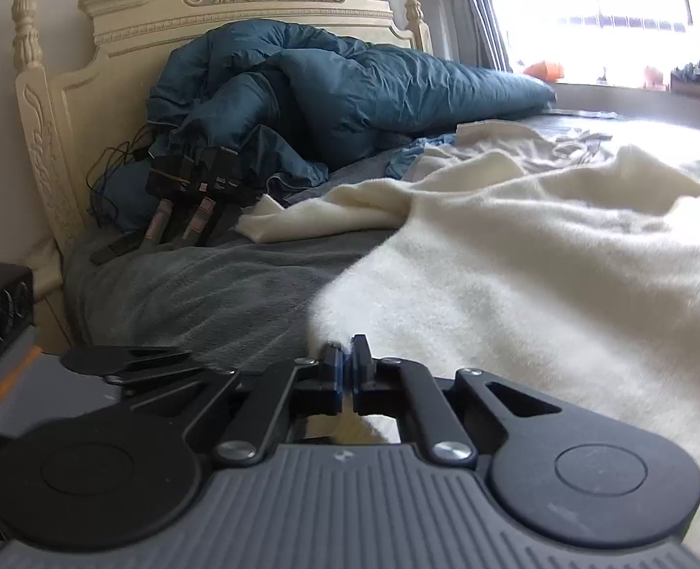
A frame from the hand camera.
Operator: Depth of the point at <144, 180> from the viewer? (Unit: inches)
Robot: It's about 26.8 in away.
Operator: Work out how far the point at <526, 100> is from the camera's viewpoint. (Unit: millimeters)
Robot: It's 1111 mm away.
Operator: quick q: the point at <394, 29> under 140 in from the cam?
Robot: yep
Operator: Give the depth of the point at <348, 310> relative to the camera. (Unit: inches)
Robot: Roughly 8.3 in.
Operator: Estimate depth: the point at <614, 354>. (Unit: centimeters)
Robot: It's 17.9 cm away.
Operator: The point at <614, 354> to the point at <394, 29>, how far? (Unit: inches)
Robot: Close to 75.9 in.
